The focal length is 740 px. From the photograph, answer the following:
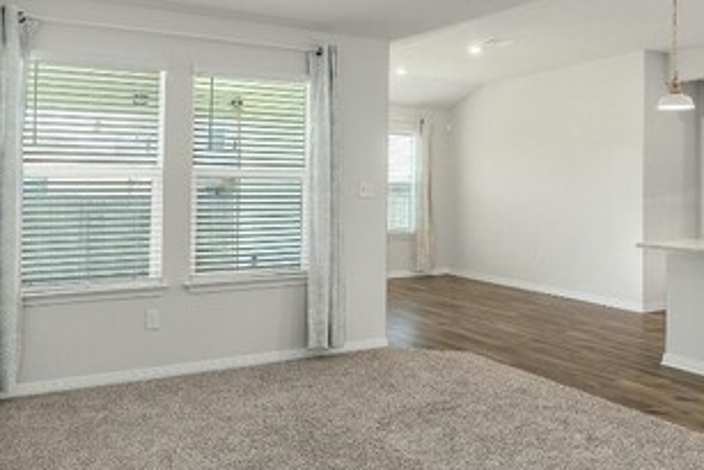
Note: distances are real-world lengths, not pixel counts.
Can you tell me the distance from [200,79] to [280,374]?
7.26 ft

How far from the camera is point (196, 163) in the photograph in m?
5.59

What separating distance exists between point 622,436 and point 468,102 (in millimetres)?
7466

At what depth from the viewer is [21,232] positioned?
16.5ft

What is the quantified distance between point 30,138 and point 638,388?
4.28 meters

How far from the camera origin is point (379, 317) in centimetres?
621

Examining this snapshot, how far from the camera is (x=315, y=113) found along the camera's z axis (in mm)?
5849

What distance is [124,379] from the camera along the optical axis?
528 centimetres

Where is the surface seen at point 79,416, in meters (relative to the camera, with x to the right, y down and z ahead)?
(-1.56, 1.06, 4.46)

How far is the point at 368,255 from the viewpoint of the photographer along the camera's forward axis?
6152 millimetres

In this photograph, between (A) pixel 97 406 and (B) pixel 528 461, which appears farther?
(A) pixel 97 406

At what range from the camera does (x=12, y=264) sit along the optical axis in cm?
485

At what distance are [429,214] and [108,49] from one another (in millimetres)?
6417

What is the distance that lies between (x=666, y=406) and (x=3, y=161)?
4.30 metres

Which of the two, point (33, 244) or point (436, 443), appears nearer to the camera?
point (436, 443)

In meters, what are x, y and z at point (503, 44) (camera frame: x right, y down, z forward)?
(1.53, -1.90, 7.37)

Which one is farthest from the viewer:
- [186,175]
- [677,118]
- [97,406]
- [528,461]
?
[677,118]

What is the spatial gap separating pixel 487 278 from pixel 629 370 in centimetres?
509

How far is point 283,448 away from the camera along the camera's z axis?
3.77m

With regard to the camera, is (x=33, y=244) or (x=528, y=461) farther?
(x=33, y=244)

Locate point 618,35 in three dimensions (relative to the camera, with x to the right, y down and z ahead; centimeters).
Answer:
(249, -186, 675)

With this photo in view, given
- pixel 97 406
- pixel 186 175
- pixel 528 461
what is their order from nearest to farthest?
pixel 528 461
pixel 97 406
pixel 186 175

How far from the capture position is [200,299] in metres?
5.58
